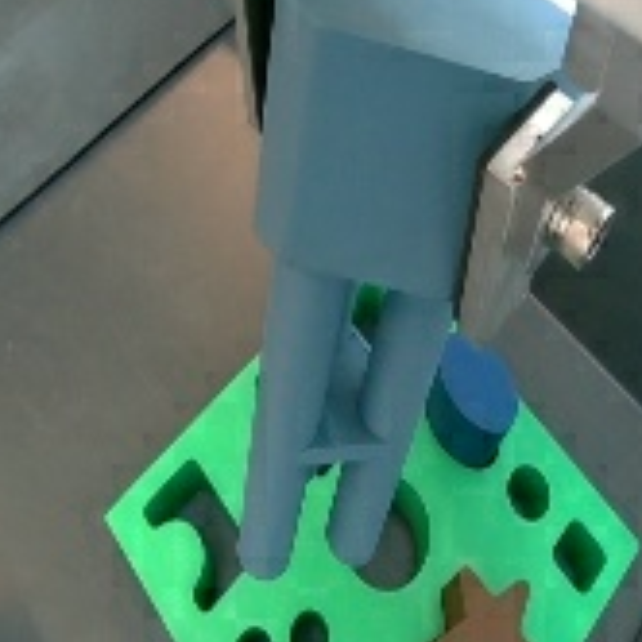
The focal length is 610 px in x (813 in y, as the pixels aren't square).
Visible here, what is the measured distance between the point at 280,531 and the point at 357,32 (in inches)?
4.74

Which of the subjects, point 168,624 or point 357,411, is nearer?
point 357,411

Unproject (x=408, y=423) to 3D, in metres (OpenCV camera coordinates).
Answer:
(0.026, 0.023, 0.181)

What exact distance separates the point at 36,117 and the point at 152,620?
1.018 ft

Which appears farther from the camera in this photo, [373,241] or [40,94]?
[40,94]

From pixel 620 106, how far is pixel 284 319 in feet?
0.284

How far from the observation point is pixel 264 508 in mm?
185

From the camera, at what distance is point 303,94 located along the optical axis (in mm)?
121

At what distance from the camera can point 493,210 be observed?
4.47 inches

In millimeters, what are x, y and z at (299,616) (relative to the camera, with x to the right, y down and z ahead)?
(-12, 130, 356)

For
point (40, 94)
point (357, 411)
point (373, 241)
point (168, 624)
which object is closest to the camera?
point (373, 241)

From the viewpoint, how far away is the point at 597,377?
451mm

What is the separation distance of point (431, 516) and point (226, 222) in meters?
0.244

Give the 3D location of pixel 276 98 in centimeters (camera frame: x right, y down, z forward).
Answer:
(-0.9, -3.5, 12.7)

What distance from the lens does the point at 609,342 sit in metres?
0.445

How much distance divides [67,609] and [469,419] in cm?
27.1

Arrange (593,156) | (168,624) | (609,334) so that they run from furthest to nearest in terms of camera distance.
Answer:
(609,334) → (168,624) → (593,156)

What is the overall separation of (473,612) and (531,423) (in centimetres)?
12.2

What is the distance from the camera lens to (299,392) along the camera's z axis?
0.528 feet

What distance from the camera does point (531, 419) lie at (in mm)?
388

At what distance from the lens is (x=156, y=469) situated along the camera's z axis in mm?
375

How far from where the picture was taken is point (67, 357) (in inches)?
17.86
